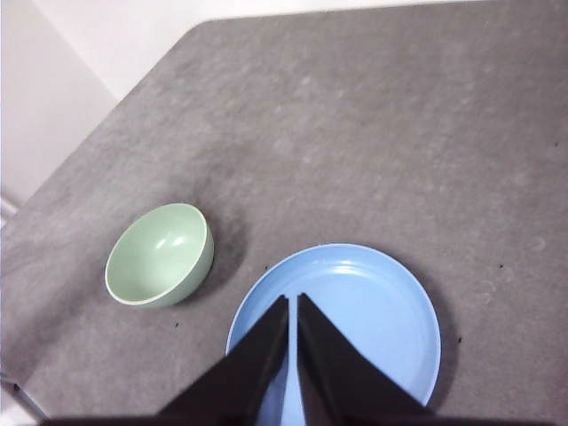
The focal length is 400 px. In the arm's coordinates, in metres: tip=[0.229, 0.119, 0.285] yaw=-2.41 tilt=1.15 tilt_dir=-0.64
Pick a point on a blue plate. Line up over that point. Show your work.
Blue plate: pixel (364, 290)
Going straight down, the gripper lands: below the image
Offset right in the image ≈ -0.026 m
Offset up in the image ≈ 0.154 m
Image right, in the arm's axes = (cos(yaw), sin(yaw)) = (cos(-2.41), sin(-2.41)) = (-0.744, -0.668)
Image up, in the arm's axes = (-sin(yaw), cos(yaw)) = (0.668, -0.744)
Move = offset right · image right + offset up · image up = -0.026 · (-0.744, -0.668) + 0.154 · (0.668, -0.744) = (0.122, -0.097) m
Goal = tip + move = (0.229, 0.119) + (0.122, -0.097) = (0.351, 0.022) m
Length of the move = √(0.122² + (-0.097)²) = 0.156 m
Lined up to begin with (within 0.02 m)? 0.156 ≥ 0.02, so no
